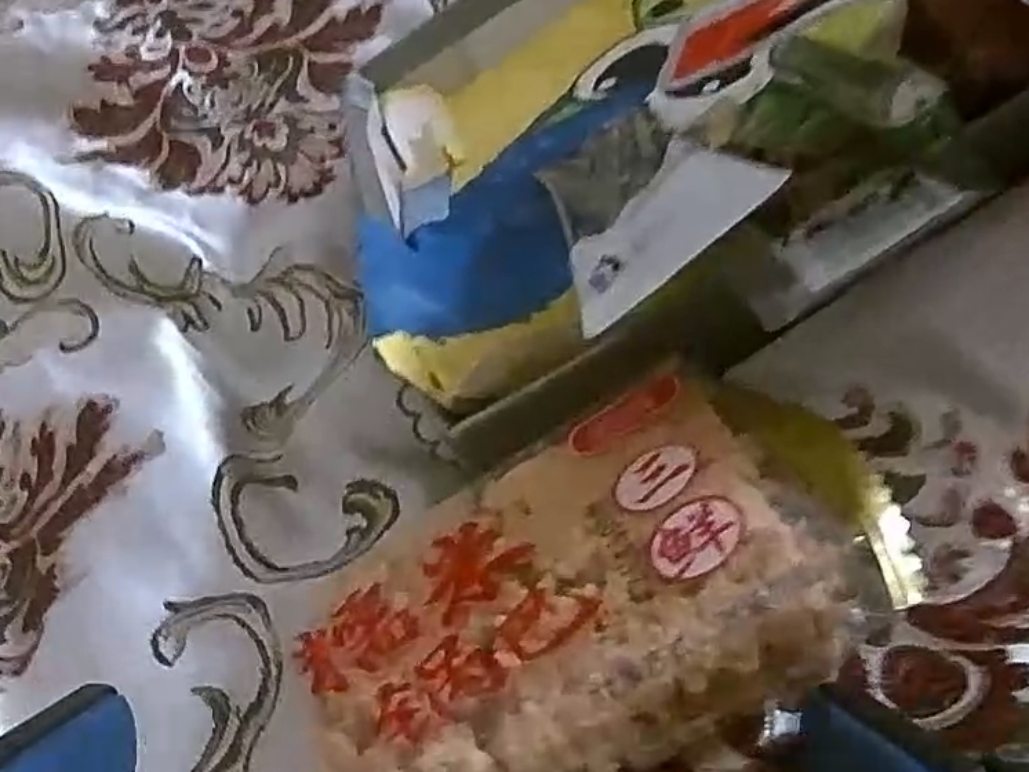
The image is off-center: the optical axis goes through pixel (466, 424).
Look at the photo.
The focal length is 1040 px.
1. quick one: x, y, z of the rice cracker packet from the camera in meters? axes x forward, y left, z up.
(0.154, -0.015, -0.025)
